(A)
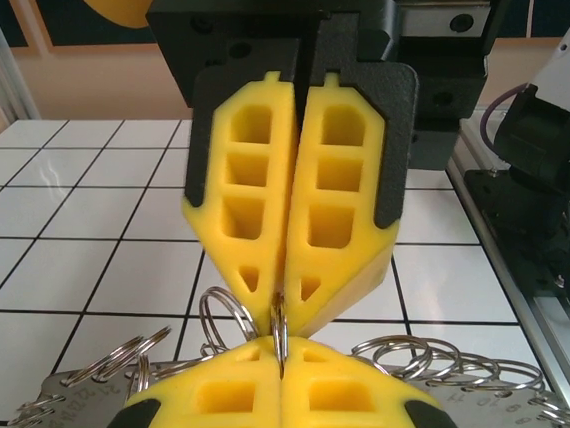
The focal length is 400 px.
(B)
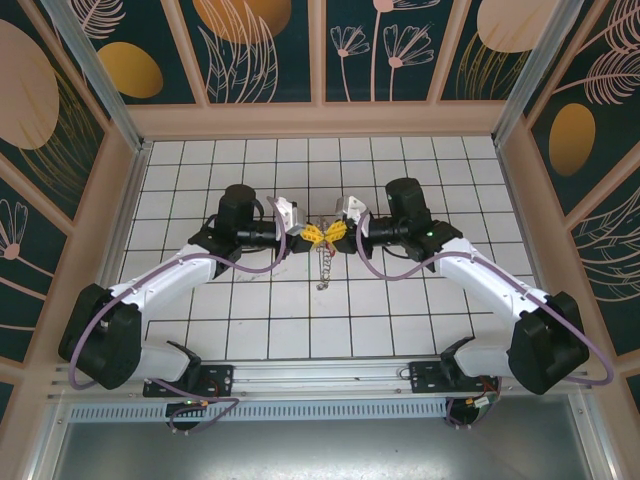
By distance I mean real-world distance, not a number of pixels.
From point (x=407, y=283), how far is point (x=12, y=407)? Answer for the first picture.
~35.4cm

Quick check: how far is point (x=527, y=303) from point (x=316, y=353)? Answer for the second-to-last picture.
~36.6cm

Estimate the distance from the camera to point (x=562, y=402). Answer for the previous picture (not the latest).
~29.5cm

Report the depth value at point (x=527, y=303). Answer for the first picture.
~37.0cm

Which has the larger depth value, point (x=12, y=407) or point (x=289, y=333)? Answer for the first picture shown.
point (x=12, y=407)

